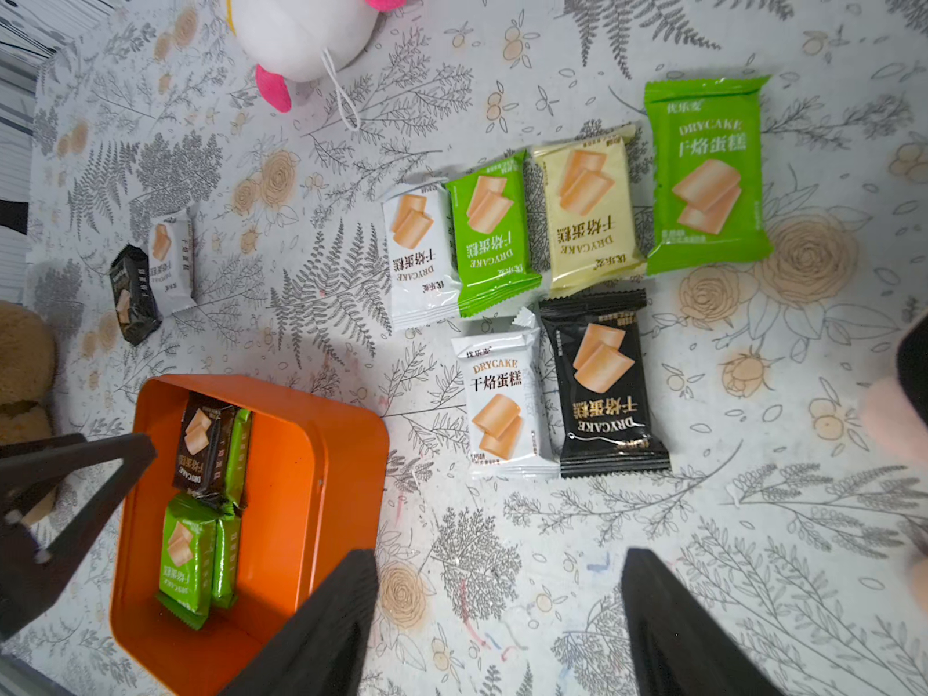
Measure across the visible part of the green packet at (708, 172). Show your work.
Actual span ~ 8.1 cm
Opposite edges: (706, 79), (710, 262)
Apparent span = sqrt((710 - 706)**2 + (262 - 79)**2) = 183 px
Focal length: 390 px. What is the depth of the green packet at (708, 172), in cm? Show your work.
Depth = focal length * actual span / apparent span = 390 * 8.1 / 183 = 17.3 cm
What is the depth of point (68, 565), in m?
0.181
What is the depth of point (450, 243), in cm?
24.0
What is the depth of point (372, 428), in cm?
25.3
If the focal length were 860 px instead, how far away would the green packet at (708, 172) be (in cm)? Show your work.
Depth = focal length * actual span / apparent span = 860 * 8.1 / 183 = 38.1 cm
